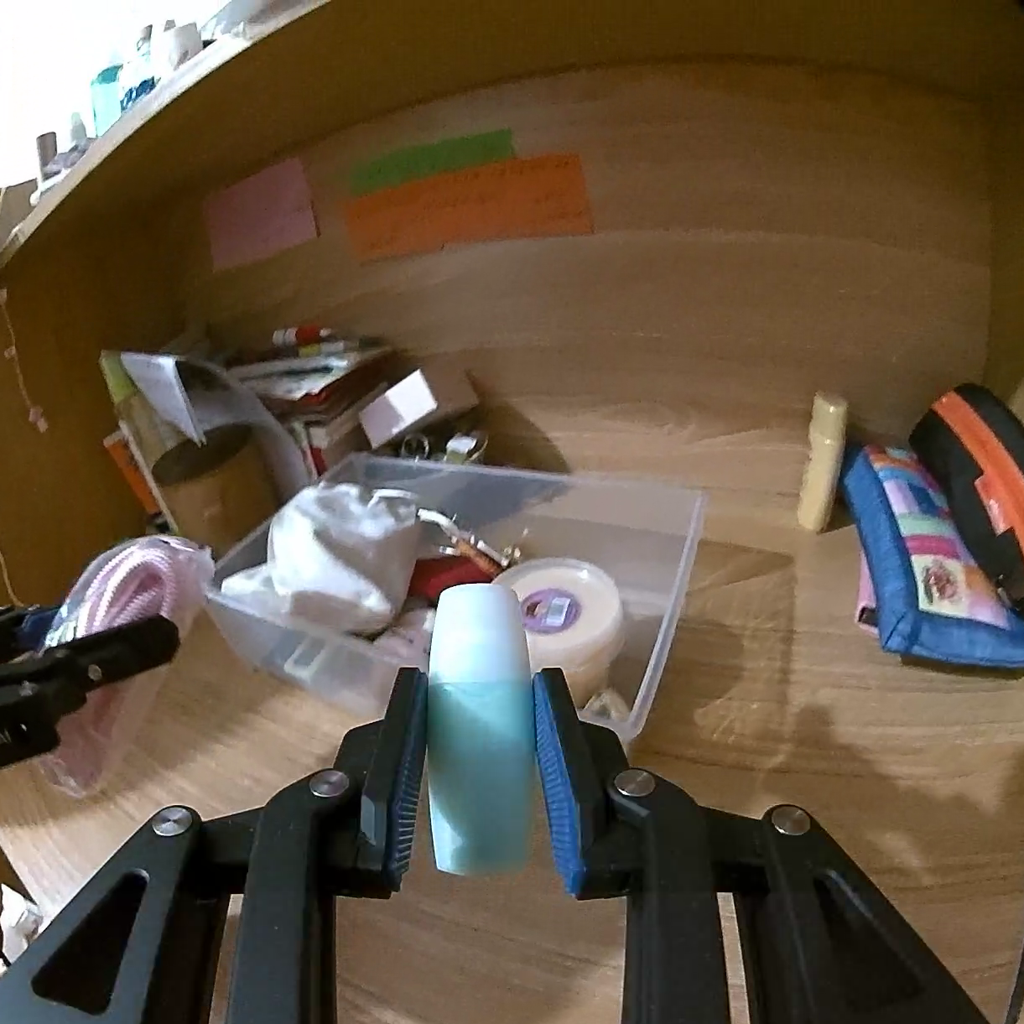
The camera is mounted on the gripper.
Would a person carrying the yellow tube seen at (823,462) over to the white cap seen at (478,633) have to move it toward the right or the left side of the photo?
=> left
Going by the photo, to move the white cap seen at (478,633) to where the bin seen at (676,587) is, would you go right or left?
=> right
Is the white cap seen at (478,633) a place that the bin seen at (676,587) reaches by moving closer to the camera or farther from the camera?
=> closer
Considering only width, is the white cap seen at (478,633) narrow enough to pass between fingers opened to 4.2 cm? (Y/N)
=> Y
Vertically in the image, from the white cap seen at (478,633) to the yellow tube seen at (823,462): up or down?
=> up
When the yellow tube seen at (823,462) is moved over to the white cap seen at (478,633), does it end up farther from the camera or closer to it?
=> closer
